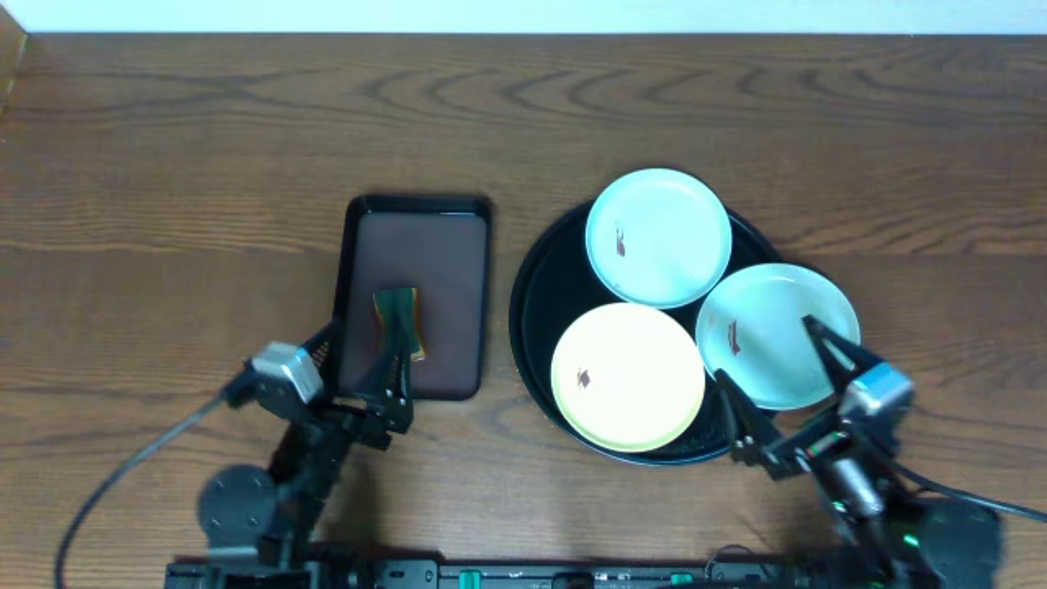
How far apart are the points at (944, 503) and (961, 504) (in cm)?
1.1
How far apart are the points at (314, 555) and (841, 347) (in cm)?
50.8
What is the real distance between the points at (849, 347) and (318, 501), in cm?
45.4
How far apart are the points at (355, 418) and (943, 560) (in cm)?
43.0
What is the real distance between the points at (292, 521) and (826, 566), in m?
0.48
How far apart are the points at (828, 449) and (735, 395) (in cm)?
7.9
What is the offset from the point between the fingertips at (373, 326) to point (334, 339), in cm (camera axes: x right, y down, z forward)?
-4.0, 1.3, 1.6
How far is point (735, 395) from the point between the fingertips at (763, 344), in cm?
6.2
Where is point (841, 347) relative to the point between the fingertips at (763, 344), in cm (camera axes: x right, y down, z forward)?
6.2, 0.2, -1.1
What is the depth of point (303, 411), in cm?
61.7
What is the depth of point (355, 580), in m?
0.70
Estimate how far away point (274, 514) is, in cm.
52.1
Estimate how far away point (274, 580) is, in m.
0.58
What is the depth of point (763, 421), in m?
0.58
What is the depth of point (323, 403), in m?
0.62
